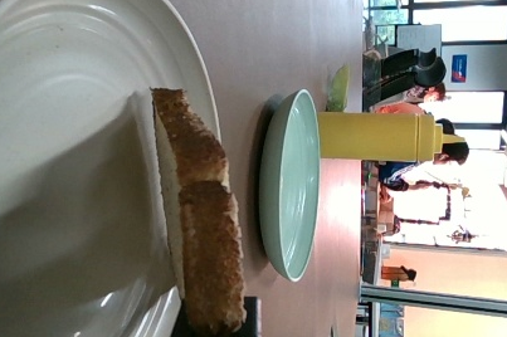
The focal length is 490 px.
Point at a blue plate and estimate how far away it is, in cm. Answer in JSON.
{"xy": [293, 243], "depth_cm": 56.0}
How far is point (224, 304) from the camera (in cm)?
13.1
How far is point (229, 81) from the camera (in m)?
0.377
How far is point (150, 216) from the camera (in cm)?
24.6
